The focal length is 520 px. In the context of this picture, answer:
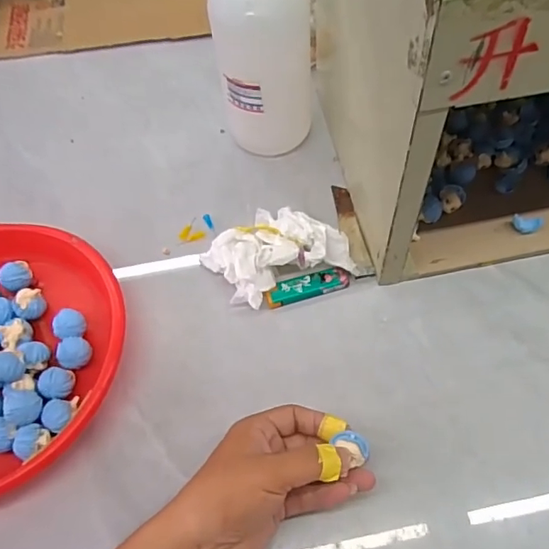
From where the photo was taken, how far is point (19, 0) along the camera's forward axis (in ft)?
2.507

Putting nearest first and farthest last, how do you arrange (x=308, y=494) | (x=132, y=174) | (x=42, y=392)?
(x=308, y=494), (x=42, y=392), (x=132, y=174)

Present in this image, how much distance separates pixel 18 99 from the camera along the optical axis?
653mm

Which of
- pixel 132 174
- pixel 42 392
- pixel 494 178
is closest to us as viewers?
pixel 42 392

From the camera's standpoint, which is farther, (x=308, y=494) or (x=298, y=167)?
(x=298, y=167)

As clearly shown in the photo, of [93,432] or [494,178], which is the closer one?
[93,432]

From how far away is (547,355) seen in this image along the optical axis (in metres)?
0.436

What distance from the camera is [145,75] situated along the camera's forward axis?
65.8 centimetres

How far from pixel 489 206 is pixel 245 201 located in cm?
24.9

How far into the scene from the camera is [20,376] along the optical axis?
0.434 metres

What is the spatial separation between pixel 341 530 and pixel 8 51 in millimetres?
699

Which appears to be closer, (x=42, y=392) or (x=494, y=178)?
(x=42, y=392)

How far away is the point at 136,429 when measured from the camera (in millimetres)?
432

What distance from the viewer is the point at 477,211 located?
19.74 inches

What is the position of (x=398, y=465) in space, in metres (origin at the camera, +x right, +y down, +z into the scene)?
(0.100, 0.154, 0.406)

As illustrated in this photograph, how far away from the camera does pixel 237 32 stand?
0.460 m

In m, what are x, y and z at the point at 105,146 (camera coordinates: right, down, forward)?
(-0.194, -0.147, 0.611)

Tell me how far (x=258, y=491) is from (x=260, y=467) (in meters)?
0.014

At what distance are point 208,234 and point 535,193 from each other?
335mm

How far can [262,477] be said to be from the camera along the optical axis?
12.77 inches

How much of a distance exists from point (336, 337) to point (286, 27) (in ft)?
0.941

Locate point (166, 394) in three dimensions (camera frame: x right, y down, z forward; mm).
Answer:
(-92, 103, 445)

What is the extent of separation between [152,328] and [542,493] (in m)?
0.352
